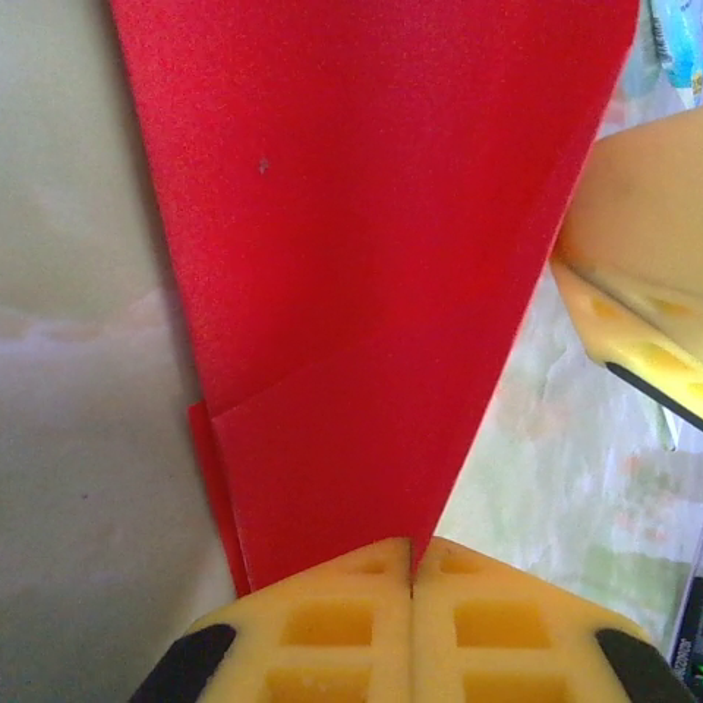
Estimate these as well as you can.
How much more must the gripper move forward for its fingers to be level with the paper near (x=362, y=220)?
1.1 centimetres

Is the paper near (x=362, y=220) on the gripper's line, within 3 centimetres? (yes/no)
No

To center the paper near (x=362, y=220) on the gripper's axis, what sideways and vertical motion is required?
Left by 0.7 centimetres, up by 4.9 centimetres

